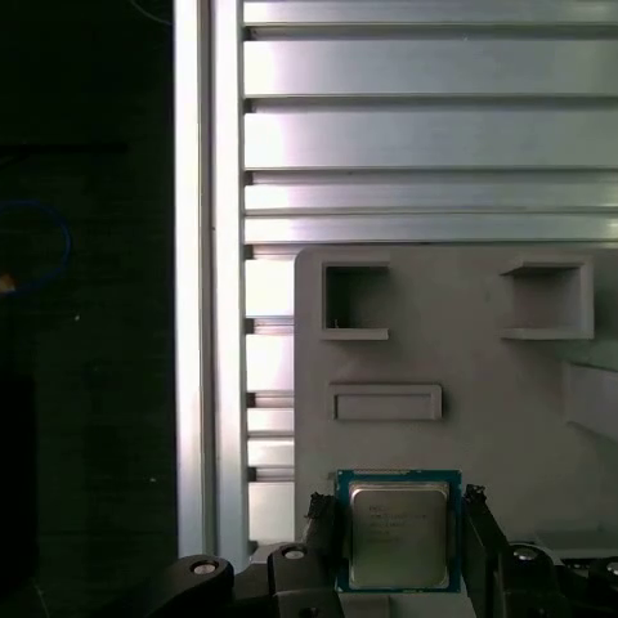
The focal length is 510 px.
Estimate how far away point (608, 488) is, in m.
0.269
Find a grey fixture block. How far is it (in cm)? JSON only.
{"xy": [547, 286], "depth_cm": 26.8}
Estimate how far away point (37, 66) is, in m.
1.116
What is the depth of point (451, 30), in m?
0.278
